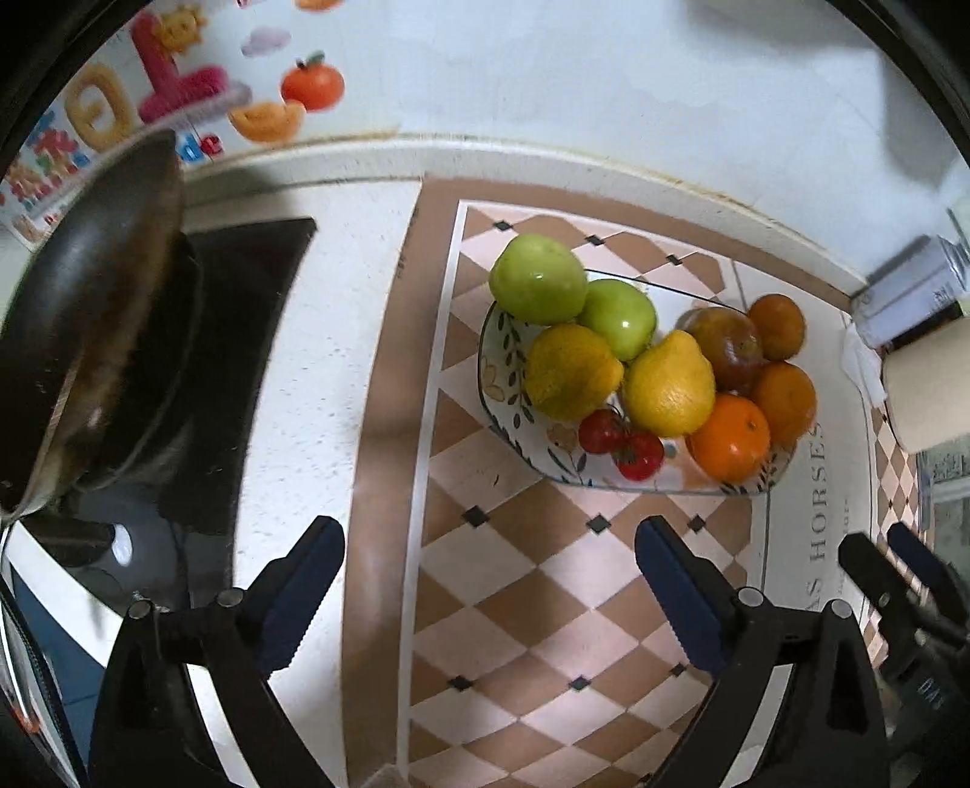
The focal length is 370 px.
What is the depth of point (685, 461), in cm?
24.1
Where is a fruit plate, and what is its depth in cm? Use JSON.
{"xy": [547, 444], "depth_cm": 23.4}
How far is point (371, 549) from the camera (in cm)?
22.3
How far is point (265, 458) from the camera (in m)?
0.233
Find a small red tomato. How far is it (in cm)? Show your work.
Pixel: (601, 430)
Endpoints: (578, 436), (625, 427)
Size in the image = sqrt((625 - 578)^2 + (436 - 427)^2) = 48 px
Real size ≈ 3.0 cm
Depth = focal length * real size / size in the image = 370 * 3.0 / 48 = 23.1 cm
